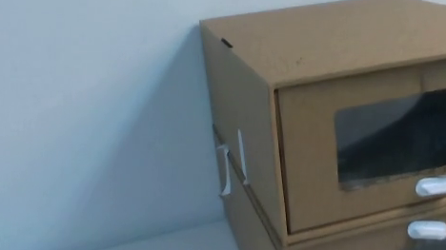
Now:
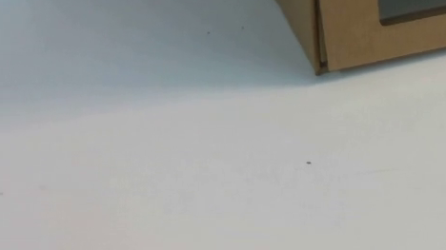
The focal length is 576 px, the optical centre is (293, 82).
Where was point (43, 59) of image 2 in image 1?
out of view
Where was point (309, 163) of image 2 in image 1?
out of view
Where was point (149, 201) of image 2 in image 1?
out of view
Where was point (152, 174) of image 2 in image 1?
out of view
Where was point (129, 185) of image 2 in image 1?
out of view
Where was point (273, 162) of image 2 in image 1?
out of view
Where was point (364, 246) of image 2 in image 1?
out of view
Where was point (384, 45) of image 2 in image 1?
out of view
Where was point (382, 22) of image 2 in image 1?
out of view
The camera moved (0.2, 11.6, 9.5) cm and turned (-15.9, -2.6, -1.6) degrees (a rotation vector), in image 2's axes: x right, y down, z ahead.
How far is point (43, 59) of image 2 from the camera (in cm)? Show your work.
Match in image 1: out of view, so can't triangulate
Depth by eye ~ 48.4 cm
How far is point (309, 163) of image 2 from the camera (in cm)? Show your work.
Match in image 1: out of view, so can't triangulate
Depth by eye ~ 35.5 cm
